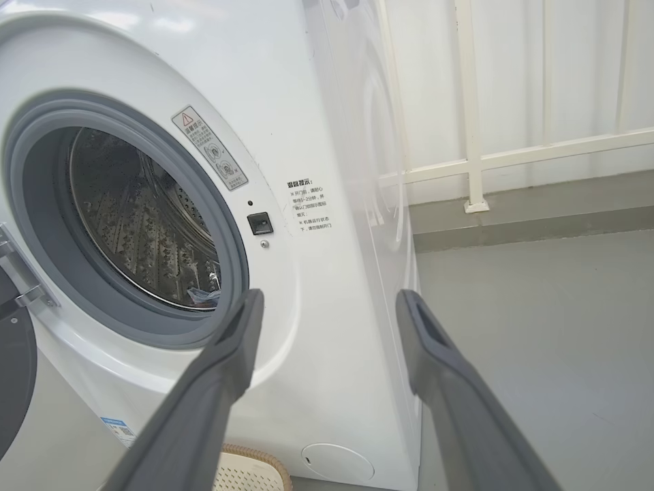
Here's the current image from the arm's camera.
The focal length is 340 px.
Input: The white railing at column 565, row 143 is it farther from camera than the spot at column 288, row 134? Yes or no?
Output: yes
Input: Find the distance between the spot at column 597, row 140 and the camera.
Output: 85.4 cm
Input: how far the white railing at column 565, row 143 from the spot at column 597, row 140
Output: 7.2 cm
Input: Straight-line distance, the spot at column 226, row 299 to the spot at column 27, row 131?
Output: 27.6 cm
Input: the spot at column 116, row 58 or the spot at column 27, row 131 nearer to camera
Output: the spot at column 116, row 58
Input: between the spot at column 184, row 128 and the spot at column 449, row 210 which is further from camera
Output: the spot at column 449, row 210
